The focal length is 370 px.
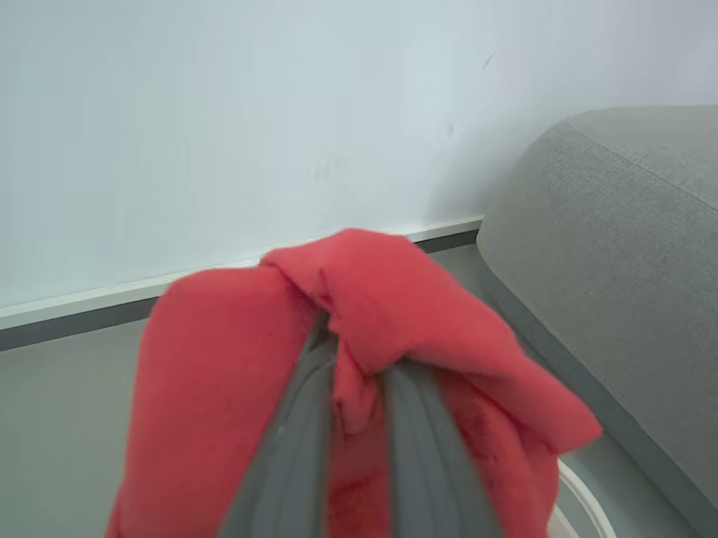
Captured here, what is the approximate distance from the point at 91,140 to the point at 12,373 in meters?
0.310

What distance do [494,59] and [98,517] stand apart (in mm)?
700

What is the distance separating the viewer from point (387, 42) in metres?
0.413

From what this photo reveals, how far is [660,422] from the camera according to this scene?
35.3 centimetres

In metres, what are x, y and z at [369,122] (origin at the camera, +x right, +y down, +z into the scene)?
(0.014, -0.185, 0.468)

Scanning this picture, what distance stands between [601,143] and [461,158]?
207 mm

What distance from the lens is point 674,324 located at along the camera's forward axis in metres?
0.334

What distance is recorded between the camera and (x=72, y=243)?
0.406m

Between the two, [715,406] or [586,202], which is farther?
[586,202]

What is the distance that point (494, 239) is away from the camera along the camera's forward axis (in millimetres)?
511

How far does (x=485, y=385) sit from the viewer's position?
9.2cm

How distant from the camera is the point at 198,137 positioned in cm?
39.4

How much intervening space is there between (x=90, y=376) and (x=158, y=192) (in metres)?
0.246

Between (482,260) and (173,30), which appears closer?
(173,30)

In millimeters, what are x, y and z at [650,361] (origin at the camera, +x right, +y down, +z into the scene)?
(297, 94, 355)

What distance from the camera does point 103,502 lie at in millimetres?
343

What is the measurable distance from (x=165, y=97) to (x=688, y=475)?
0.642m

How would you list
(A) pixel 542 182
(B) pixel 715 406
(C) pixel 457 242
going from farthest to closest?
1. (C) pixel 457 242
2. (A) pixel 542 182
3. (B) pixel 715 406

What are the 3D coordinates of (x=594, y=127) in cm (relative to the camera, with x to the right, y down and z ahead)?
(27.0, -16.2, 41.3)

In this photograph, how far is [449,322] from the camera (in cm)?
8.9

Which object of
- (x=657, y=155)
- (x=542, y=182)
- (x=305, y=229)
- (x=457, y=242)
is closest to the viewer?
(x=657, y=155)

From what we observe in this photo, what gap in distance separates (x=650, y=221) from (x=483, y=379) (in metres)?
0.373

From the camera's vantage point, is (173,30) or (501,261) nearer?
(173,30)
